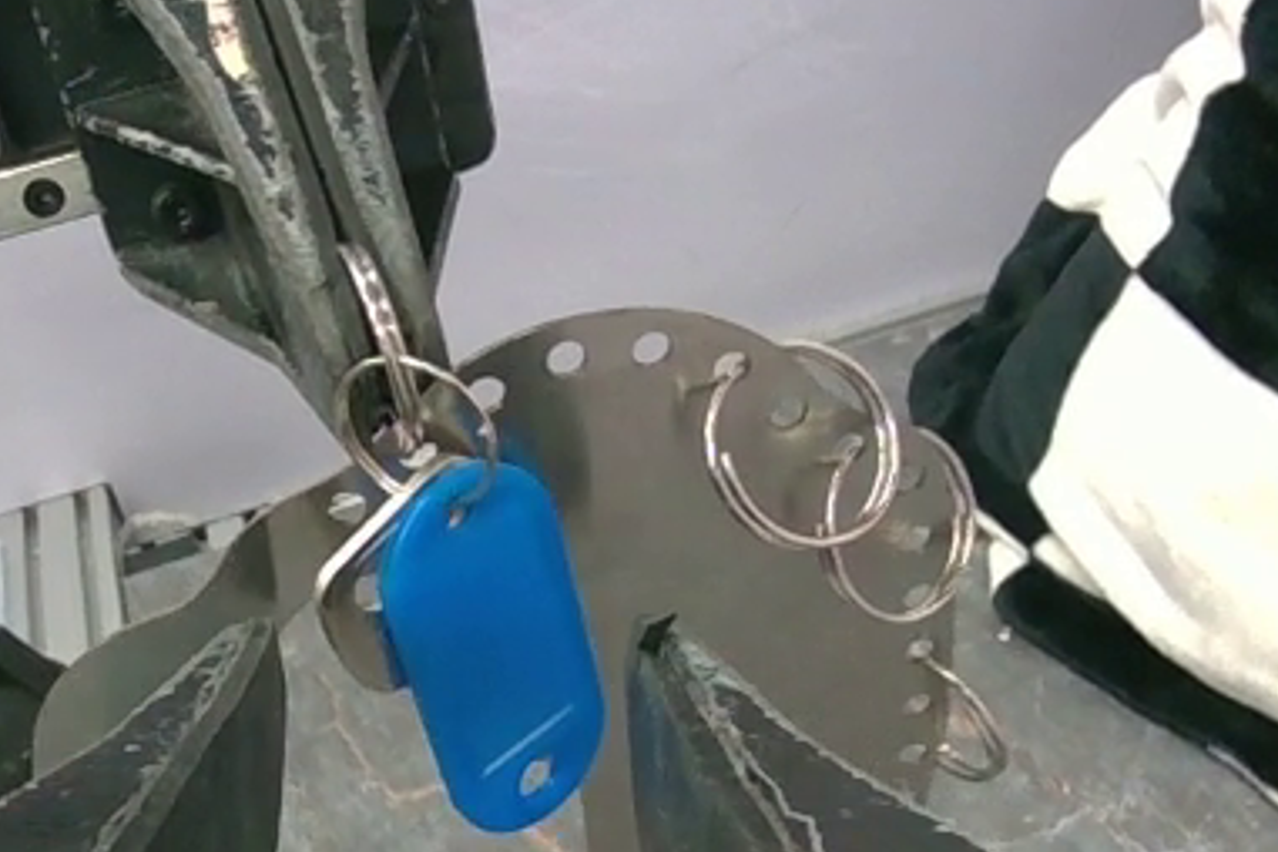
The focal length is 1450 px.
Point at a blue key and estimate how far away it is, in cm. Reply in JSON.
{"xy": [481, 602], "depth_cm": 14.4}
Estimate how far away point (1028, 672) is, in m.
0.615
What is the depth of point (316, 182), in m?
0.155
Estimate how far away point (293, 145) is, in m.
0.155
